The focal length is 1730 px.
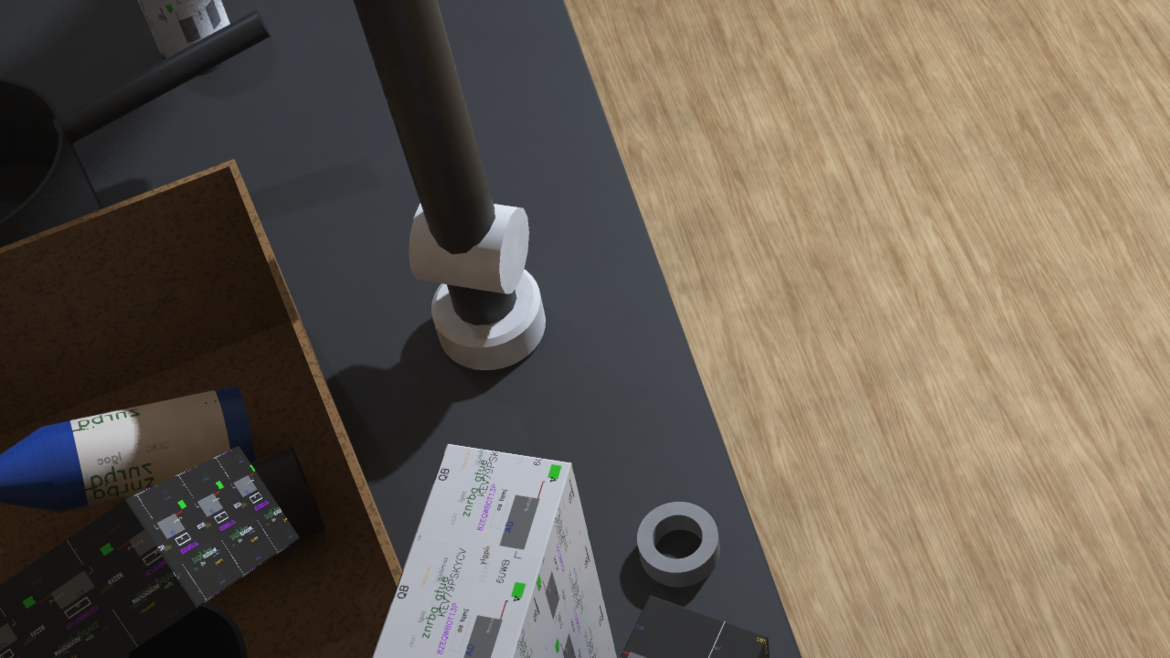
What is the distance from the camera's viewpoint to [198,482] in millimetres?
913

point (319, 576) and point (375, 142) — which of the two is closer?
point (319, 576)

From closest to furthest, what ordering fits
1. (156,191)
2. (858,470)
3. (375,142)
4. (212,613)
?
1. (212,613)
2. (156,191)
3. (375,142)
4. (858,470)

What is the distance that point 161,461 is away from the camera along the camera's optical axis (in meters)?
1.117

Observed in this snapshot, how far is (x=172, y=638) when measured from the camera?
1053 mm

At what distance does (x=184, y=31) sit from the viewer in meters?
1.399

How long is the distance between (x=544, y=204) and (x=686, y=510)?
30.3cm

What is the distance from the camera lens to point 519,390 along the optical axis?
47.55 inches

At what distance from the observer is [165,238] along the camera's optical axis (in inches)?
45.63

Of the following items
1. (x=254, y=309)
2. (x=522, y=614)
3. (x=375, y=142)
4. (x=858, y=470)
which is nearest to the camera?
(x=522, y=614)

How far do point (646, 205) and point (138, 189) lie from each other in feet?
2.836

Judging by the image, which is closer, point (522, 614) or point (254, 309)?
point (522, 614)

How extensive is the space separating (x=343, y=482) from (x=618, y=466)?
18.7cm

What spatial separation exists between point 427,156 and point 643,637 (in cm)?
35.4

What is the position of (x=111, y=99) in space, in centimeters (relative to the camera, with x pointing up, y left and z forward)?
(17.1, 35.1, 128.7)

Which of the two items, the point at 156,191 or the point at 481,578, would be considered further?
the point at 156,191

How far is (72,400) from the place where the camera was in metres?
1.238

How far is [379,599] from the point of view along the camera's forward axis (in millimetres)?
1118

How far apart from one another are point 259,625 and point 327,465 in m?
0.124

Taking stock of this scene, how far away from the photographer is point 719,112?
86.47 inches

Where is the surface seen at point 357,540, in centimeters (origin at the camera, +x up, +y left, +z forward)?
(-14.0, 15.0, 114.7)

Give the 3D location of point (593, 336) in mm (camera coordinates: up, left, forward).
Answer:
(-5, -6, 1228)

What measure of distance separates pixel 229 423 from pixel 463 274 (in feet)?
0.593
